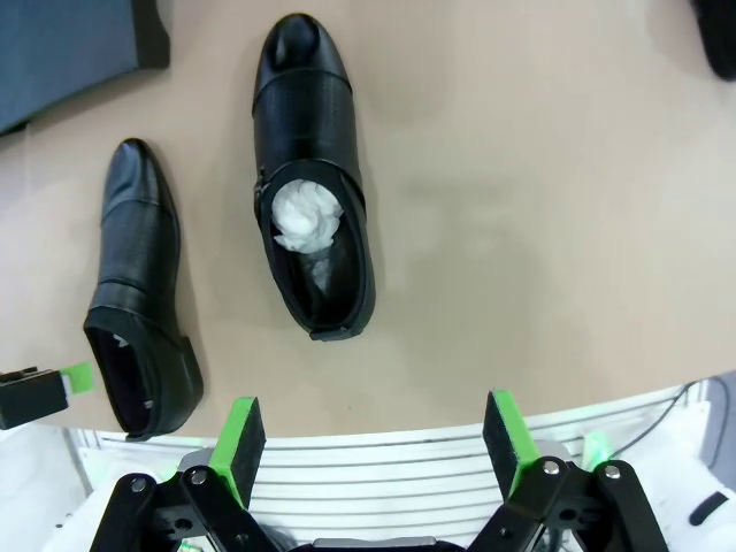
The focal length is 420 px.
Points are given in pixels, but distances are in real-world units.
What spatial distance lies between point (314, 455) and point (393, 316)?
29.1 cm

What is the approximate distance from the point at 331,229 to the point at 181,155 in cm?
17.7

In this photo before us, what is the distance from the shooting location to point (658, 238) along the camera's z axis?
1.115 ft

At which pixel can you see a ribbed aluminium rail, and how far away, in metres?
(380,466), 0.541 metres

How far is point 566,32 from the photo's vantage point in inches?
12.36

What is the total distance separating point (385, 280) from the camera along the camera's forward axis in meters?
0.36

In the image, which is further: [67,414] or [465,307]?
[67,414]

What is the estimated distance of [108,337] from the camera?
31.3 centimetres

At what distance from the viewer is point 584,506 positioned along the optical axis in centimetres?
8.1

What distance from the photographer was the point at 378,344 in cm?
37.5

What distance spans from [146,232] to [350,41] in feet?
0.81

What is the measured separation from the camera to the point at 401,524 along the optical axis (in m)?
0.56

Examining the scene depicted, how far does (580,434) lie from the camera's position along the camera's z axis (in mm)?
515

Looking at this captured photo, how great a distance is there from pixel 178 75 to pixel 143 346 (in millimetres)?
258

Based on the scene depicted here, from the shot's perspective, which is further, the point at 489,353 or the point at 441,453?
the point at 441,453

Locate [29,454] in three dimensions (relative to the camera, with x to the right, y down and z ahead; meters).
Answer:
(-0.769, 0.391, 0.661)

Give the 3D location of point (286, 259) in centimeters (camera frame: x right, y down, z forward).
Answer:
(-6.1, -1.7, 30.8)

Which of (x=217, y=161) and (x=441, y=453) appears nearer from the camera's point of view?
(x=217, y=161)
